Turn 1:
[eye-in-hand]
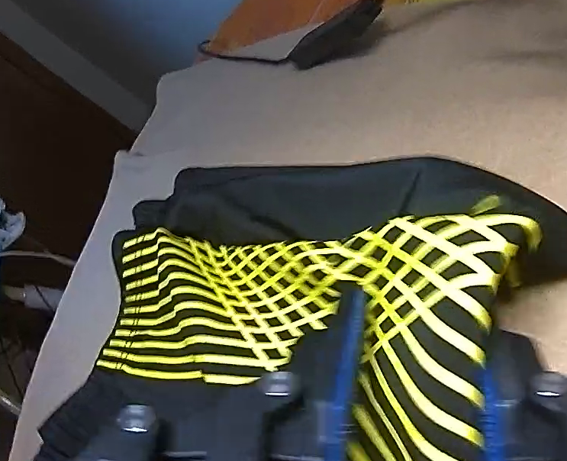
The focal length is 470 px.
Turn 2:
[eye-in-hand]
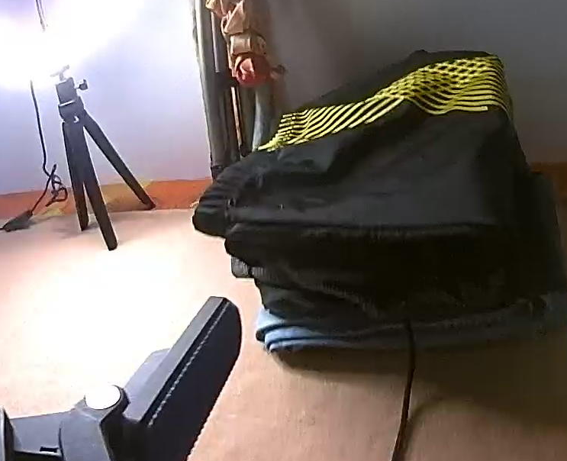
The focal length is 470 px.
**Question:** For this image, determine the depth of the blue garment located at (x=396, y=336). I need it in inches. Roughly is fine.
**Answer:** ~13 inches

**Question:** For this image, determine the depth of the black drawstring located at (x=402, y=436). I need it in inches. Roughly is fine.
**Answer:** ~12 inches

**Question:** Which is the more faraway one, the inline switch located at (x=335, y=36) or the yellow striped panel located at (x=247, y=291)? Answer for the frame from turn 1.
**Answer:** the inline switch

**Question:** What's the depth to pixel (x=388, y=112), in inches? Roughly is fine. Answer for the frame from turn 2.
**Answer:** ~14 inches

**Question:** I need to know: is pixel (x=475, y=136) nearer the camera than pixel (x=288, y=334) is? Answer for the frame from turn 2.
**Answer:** yes

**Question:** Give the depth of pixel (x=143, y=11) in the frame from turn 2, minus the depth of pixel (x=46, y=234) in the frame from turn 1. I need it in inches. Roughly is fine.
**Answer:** -32 inches

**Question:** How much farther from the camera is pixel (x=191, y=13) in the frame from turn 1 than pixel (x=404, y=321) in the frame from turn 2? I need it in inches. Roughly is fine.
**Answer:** 10 inches

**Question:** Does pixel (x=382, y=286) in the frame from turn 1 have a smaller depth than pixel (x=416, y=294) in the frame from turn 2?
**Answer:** yes

